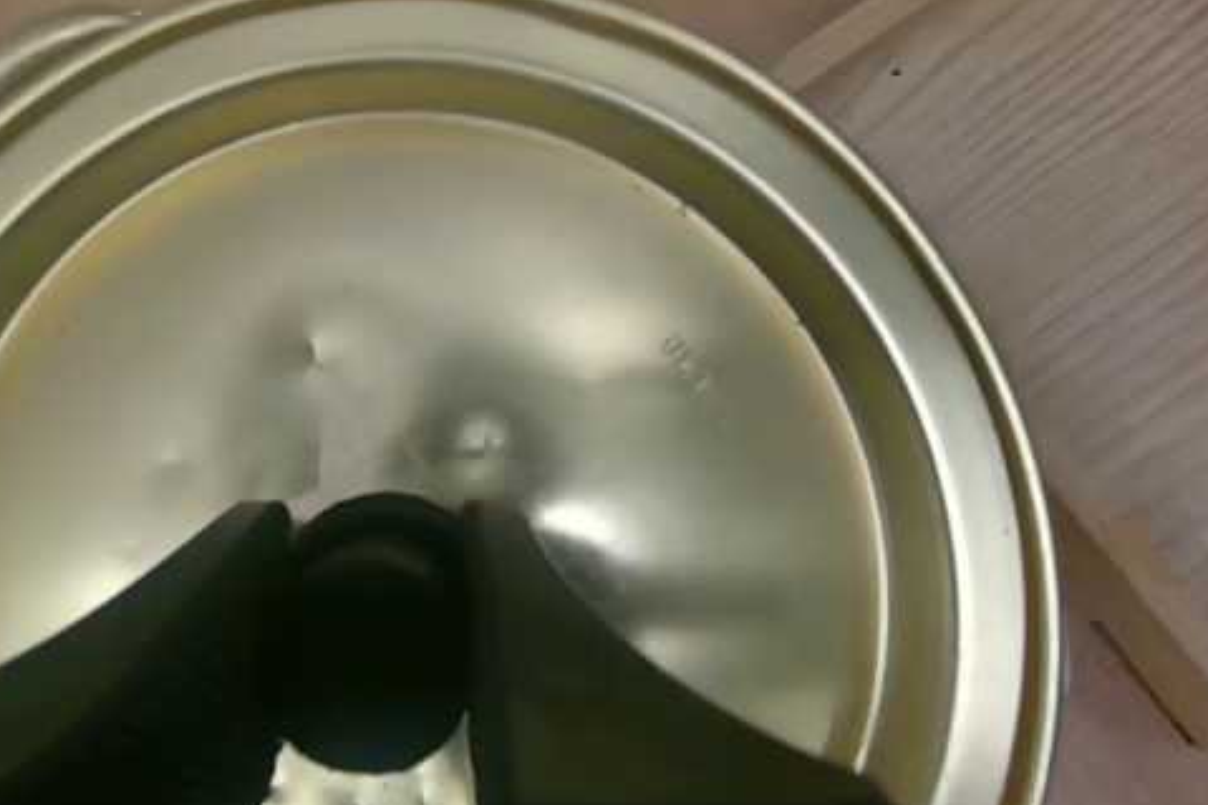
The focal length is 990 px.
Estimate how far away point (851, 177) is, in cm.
13.4
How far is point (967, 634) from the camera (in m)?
0.13
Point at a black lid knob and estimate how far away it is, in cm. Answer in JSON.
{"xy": [377, 619], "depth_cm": 10.8}
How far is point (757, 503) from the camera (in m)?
0.14
